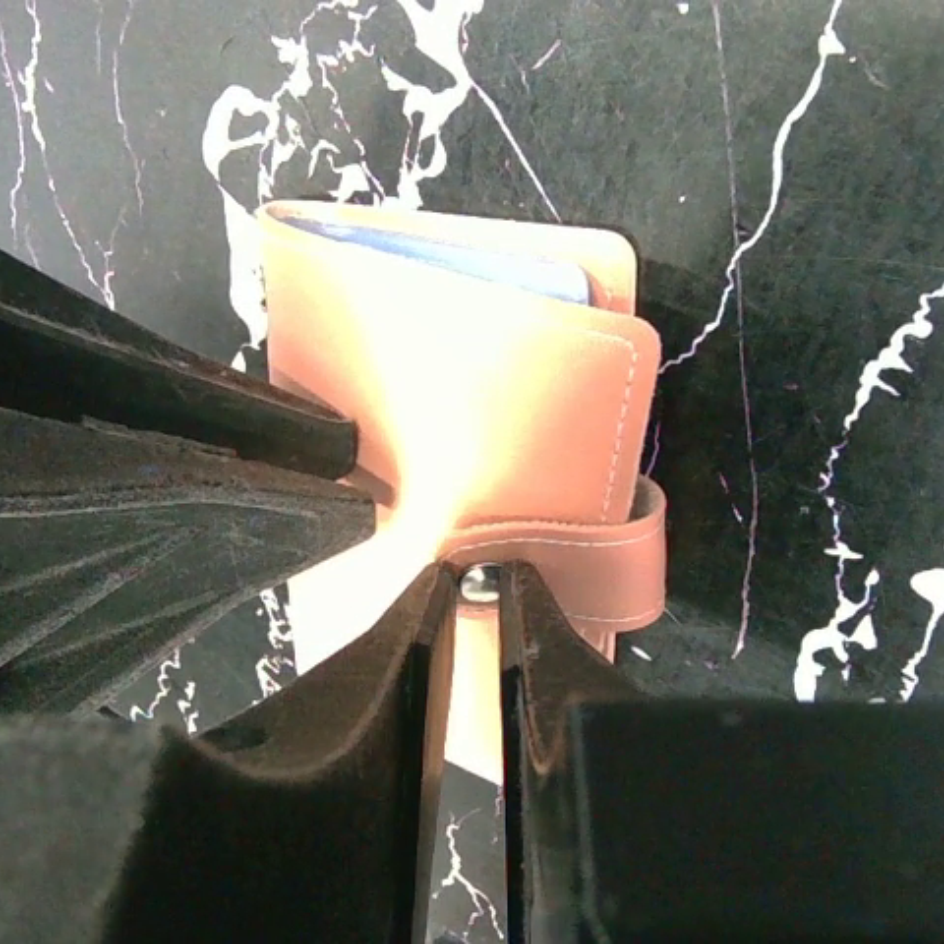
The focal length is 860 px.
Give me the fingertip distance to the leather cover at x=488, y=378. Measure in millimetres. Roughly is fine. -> 36 mm
